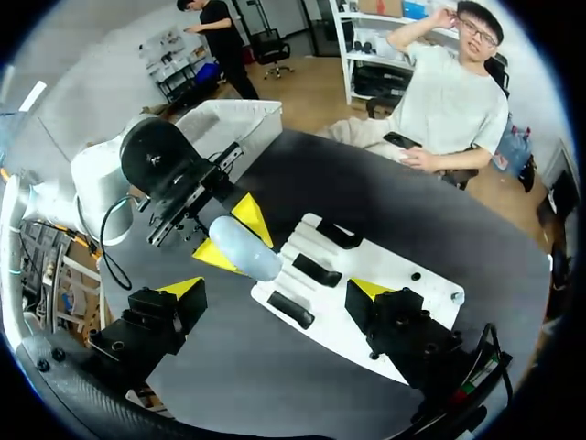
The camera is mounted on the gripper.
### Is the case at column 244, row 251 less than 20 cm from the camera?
Yes

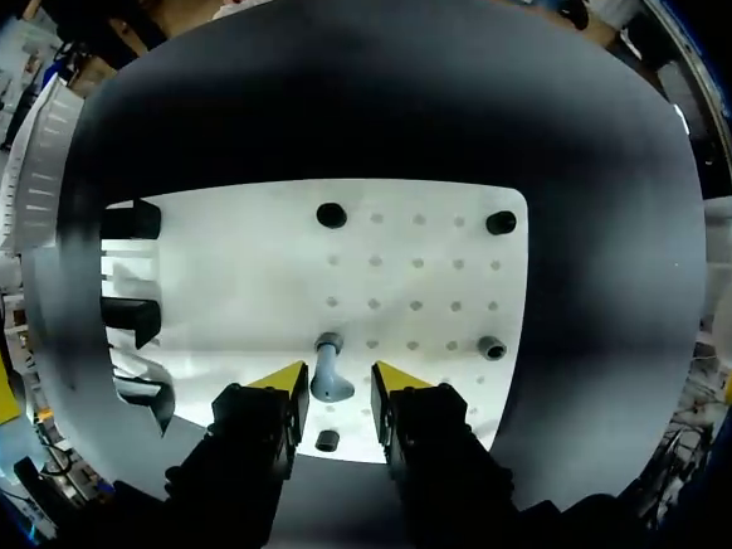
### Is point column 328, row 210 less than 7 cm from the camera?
No

